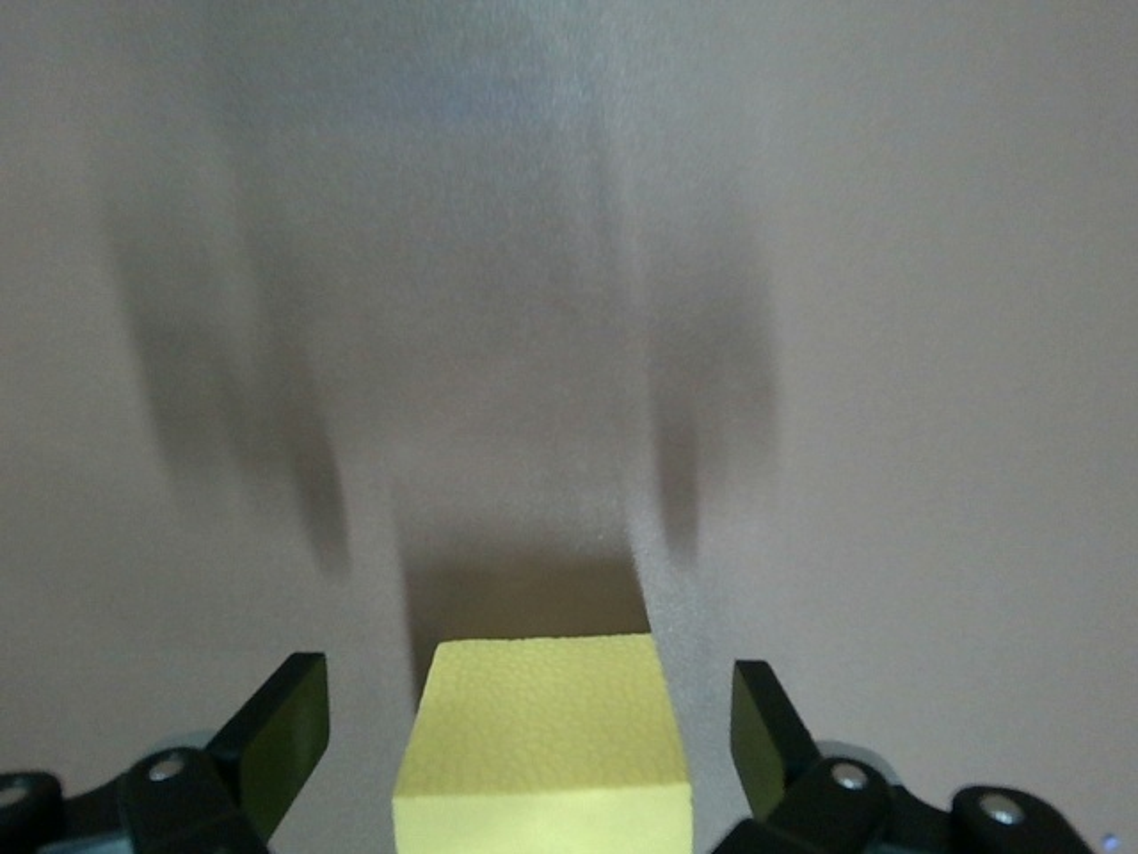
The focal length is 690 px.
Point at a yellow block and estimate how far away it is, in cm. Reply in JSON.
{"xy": [546, 751], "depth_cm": 14.6}
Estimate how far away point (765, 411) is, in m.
0.179
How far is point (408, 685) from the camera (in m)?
0.193
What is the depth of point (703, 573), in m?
0.188
